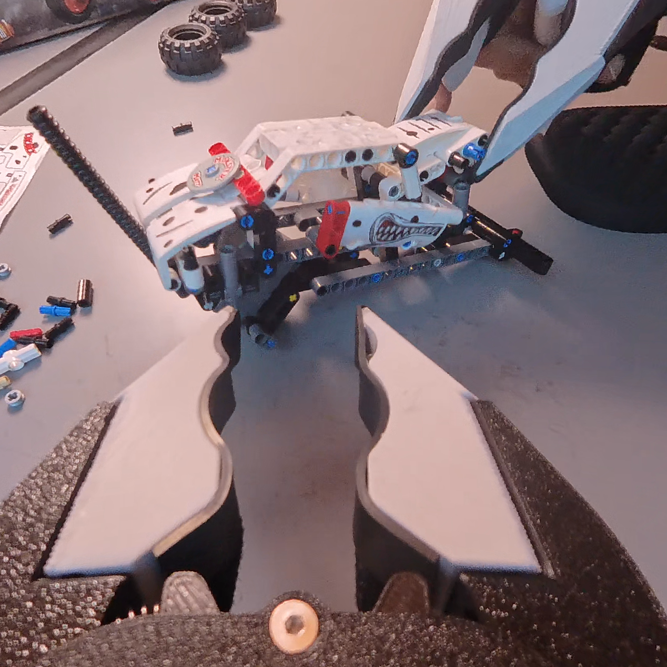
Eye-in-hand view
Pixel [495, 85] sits 408 millimetres from the camera.
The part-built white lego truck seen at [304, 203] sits 182 millimetres from the camera.
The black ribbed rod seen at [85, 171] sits 148 millimetres from the camera.
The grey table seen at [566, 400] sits 217 millimetres from the camera.
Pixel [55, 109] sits 356 millimetres from the camera.
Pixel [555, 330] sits 243 millimetres from the camera.
